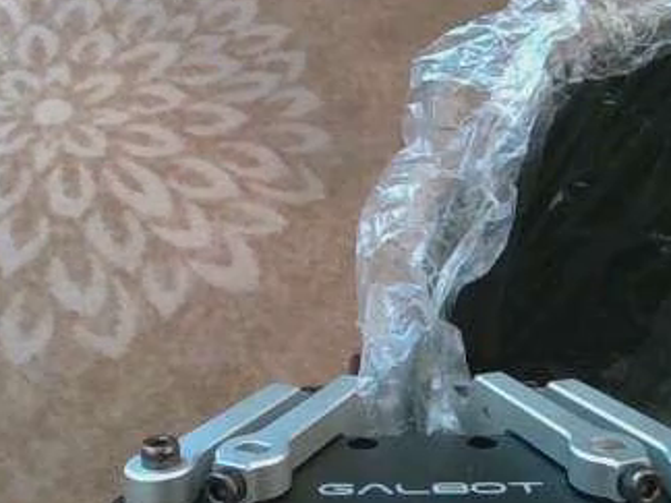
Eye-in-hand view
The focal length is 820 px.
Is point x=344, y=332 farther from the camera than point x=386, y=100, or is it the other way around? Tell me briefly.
Probably point x=386, y=100.
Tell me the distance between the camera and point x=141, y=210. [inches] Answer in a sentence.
Point x=141, y=210 sits about 24.7 in away.
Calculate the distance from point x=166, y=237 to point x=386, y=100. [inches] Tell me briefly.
Best guess: 9.4 in.
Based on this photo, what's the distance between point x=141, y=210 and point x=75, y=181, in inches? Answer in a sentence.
It's about 2.3 in.
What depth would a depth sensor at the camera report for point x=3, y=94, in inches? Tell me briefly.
Around 26.7 in.
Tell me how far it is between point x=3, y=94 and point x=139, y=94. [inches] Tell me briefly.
Straight line: 4.4 in.
